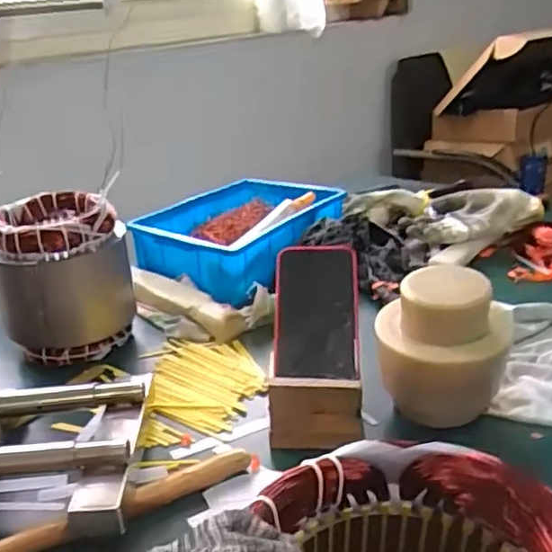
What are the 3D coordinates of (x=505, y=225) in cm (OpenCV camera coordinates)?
(32.0, -6.5, 94.6)

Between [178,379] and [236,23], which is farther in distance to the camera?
[236,23]

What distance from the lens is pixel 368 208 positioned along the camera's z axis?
3.378 feet

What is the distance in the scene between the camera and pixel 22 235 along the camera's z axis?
627mm

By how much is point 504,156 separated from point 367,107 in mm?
457

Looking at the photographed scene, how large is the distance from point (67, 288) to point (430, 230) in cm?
51.0

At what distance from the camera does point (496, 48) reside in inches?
68.64

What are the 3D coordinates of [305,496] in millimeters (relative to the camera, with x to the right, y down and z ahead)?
(12, 98, 268)

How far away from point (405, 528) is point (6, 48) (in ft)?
4.010

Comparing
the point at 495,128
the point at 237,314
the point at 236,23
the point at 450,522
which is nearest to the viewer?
the point at 450,522

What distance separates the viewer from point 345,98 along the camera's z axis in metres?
2.019

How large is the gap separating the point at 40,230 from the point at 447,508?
0.490 meters

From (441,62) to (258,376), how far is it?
1.606 metres

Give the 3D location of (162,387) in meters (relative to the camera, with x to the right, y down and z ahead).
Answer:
(-0.120, 0.117, 0.637)

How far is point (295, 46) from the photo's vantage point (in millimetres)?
1726

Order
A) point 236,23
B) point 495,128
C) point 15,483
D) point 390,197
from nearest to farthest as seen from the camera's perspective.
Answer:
point 15,483 → point 390,197 → point 236,23 → point 495,128

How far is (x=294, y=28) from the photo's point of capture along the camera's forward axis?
167.6 centimetres

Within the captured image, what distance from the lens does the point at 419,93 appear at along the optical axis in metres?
2.044

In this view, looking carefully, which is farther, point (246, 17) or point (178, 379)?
point (246, 17)

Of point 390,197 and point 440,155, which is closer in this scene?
point 390,197

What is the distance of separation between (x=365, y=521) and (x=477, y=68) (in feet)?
5.588

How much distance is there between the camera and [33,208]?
73.0 cm

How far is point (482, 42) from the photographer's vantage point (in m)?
1.978
